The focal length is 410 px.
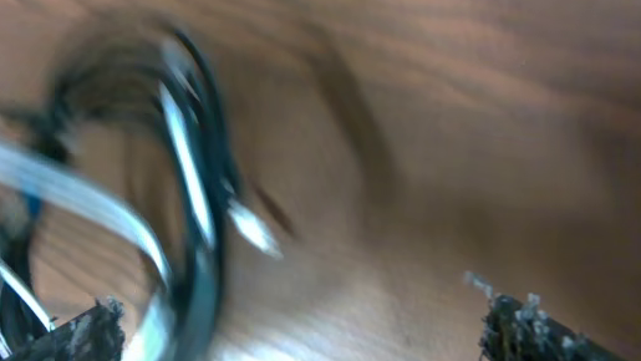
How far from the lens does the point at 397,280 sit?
210 millimetres

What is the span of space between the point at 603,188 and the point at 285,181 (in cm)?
16.0

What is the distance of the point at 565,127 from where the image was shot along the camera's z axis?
217 millimetres

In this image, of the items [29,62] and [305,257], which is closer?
[305,257]

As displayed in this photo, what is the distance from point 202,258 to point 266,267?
0.131ft

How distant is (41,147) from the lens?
27.2 cm

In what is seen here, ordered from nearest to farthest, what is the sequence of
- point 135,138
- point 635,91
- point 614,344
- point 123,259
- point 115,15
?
1. point 614,344
2. point 635,91
3. point 123,259
4. point 135,138
5. point 115,15

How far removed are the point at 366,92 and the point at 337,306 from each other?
123mm

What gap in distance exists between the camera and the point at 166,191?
0.807 ft

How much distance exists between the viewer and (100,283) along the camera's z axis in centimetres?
23.7

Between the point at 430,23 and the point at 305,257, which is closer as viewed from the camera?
the point at 305,257

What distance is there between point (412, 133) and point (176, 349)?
0.588 ft

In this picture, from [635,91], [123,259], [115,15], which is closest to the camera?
[635,91]

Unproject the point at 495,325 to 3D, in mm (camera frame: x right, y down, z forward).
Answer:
(37, 31, 87)

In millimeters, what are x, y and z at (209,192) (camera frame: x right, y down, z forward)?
(-67, 7, 240)

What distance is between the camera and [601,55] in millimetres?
224

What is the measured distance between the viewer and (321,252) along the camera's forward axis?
8.66 inches

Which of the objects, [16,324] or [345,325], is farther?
[16,324]

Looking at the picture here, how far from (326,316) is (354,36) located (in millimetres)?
166

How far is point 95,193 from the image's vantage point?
0.26 metres

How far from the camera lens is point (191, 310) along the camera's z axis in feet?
0.73

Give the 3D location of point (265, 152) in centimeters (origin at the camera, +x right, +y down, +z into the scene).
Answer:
(-3.3, -1.7, 24.2)

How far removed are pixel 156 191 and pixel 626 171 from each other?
0.26m
